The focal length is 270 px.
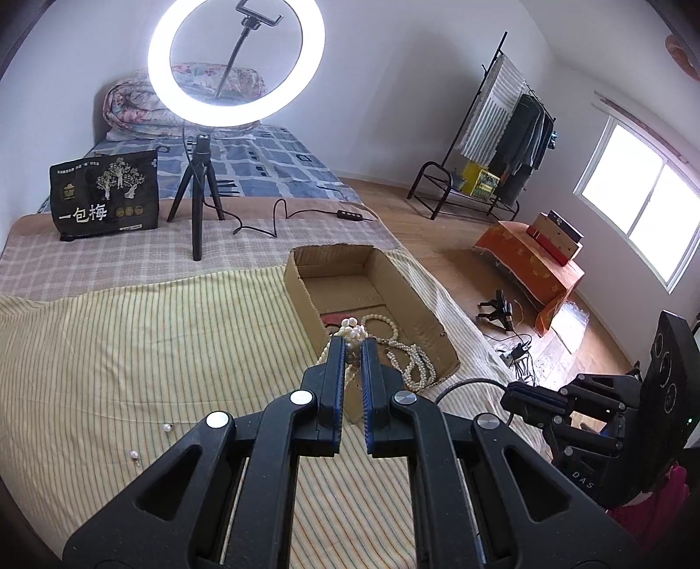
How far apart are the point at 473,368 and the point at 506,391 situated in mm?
287

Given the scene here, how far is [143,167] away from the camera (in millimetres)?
332

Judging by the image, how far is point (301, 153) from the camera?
1.099 m

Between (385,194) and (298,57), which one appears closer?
(298,57)

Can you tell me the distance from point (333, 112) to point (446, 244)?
1.150m

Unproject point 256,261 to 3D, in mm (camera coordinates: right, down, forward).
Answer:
(-162, -26, 442)

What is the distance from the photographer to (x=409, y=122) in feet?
6.035

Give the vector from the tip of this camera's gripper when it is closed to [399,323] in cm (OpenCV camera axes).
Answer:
(8.1, 4.3, 30.7)

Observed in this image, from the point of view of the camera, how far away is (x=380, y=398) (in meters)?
0.081

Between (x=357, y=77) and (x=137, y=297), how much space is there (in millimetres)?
1782

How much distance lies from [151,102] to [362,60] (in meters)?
1.307

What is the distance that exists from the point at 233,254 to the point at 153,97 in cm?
87.1

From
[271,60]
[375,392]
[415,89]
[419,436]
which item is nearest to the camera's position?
[419,436]

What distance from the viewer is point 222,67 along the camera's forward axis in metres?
0.747

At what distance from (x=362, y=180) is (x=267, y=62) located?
117.2 centimetres

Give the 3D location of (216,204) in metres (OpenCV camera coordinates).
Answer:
(-0.259, -0.139, 0.462)

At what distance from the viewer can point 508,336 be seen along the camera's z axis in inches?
43.62

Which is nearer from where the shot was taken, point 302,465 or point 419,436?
point 419,436

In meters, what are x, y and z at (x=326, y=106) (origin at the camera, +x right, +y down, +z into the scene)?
(-0.160, -1.105, 1.504)

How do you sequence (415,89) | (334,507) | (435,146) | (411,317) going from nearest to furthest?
1. (334,507)
2. (411,317)
3. (415,89)
4. (435,146)

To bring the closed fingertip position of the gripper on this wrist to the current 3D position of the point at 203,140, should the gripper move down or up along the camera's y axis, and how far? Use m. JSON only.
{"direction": "up", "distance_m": 0.249}

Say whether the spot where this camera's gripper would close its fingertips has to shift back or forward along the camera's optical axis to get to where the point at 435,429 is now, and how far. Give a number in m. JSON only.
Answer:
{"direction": "back", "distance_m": 0.067}

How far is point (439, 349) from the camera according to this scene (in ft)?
1.238

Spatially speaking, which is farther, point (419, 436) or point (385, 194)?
point (385, 194)

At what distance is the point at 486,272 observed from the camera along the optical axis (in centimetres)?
158.3

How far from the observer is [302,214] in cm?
61.9

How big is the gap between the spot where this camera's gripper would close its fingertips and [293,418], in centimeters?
6.4
